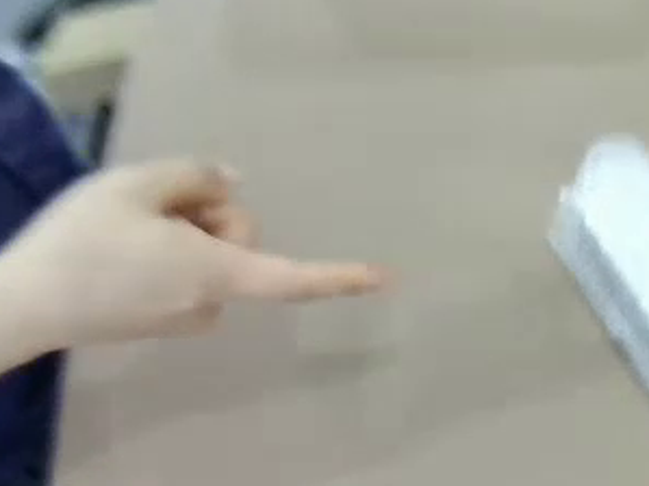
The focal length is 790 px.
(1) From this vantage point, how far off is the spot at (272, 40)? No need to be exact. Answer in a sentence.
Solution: The distance from the camera to the spot at (272, 40) is 62 cm.
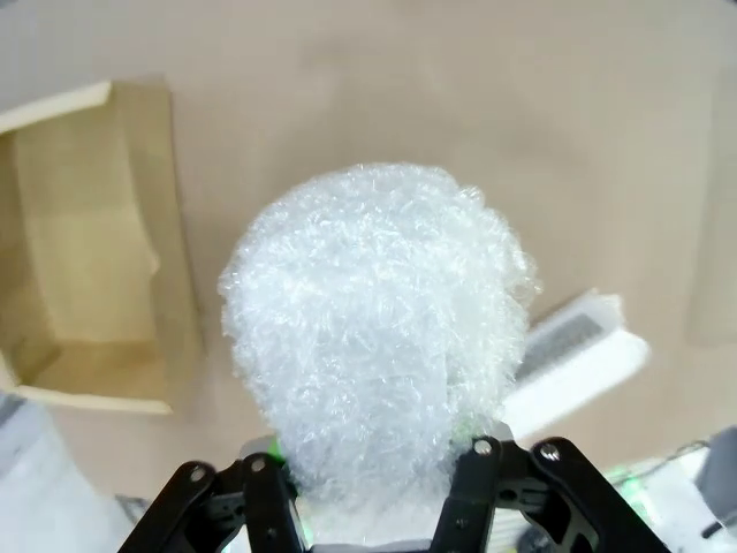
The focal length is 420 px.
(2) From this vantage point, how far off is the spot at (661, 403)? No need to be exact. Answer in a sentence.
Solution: The distance from the camera to the spot at (661, 403) is 43 cm.
